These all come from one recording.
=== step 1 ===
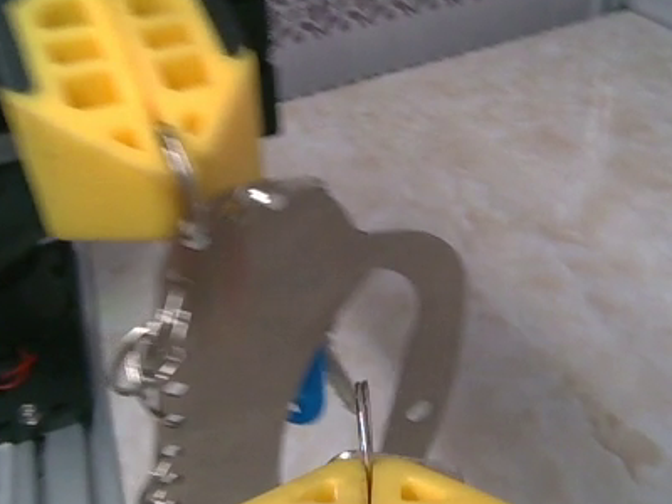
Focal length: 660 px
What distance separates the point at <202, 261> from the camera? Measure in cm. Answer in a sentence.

Measured from the camera, the point at <202, 261> is 13.1 cm away.

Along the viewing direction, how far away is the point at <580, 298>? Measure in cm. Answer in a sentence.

From the look of it, the point at <580, 298> is 46.4 cm from the camera.

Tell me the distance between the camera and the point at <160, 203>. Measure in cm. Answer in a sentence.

Along the camera's viewing axis, the point at <160, 203> is 12.5 cm out.

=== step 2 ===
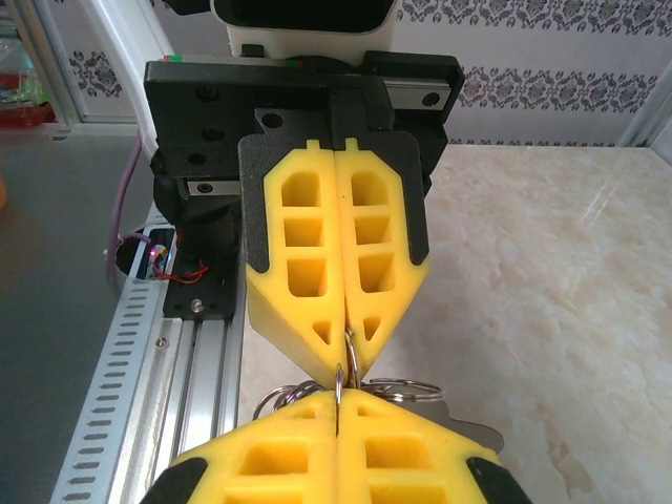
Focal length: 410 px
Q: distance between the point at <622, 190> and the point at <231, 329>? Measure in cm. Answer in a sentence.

The estimated distance from the point at <231, 329> to the point at <622, 190> is 62.4 cm.

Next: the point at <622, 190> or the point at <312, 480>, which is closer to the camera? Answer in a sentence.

Of the two, the point at <622, 190> and the point at <312, 480>, the one nearest the camera is the point at <312, 480>.

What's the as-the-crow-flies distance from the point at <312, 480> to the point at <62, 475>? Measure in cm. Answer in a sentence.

As the crow flies, the point at <312, 480> to the point at <62, 475> is 35.1 cm.

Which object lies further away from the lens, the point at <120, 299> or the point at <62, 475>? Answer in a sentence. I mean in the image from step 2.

Out of the point at <120, 299> and the point at <62, 475>, the one further from the camera is the point at <120, 299>.

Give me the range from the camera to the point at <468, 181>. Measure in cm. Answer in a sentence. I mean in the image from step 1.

The z-distance from the camera to the point at <468, 181> is 58.6 cm.

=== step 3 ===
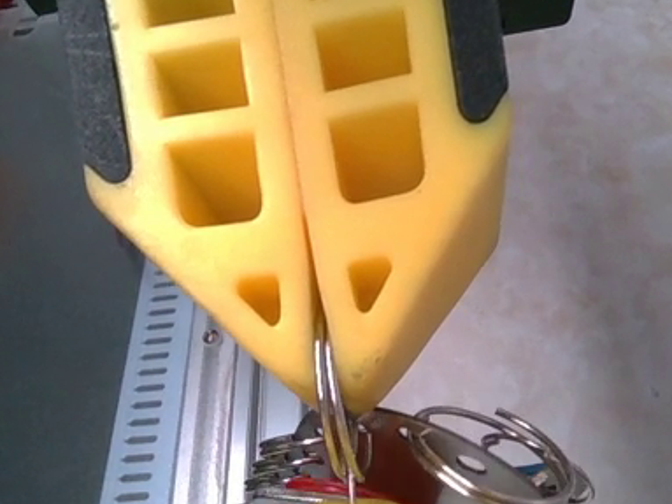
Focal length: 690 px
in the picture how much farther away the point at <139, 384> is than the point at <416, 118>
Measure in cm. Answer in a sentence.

Compared with the point at <416, 118>, the point at <139, 384> is farther from the lens by 33.5 cm.

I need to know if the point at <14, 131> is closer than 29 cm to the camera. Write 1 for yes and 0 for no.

0

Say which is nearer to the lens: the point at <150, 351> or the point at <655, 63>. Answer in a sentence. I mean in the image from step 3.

Looking at the point at <150, 351> and the point at <655, 63>, the camera sits closer to the point at <150, 351>.

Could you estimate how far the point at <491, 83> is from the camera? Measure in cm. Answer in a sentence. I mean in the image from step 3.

The point at <491, 83> is at a depth of 7.7 cm.

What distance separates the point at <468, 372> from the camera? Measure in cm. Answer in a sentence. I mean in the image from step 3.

The depth at the point at <468, 372> is 39.0 cm.

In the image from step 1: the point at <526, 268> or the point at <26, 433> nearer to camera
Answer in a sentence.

Out of the point at <526, 268> and the point at <26, 433>, closest to the camera is the point at <26, 433>.

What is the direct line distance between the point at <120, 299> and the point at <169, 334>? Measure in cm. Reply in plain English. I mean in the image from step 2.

Straight-line distance, the point at <120, 299> to the point at <169, 334>: 7.3 cm.

